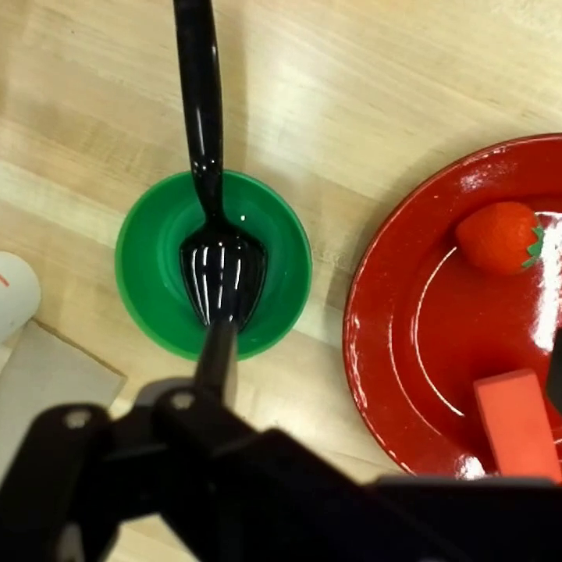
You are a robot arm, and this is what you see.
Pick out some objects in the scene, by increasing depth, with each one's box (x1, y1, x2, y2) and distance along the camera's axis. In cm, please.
1. red toy strawberry: [456, 201, 543, 275]; 34.1 cm
2. black spoon: [174, 0, 267, 331]; 35.6 cm
3. red rectangular block: [475, 369, 562, 482]; 35.8 cm
4. green bowl: [115, 171, 311, 359]; 37.0 cm

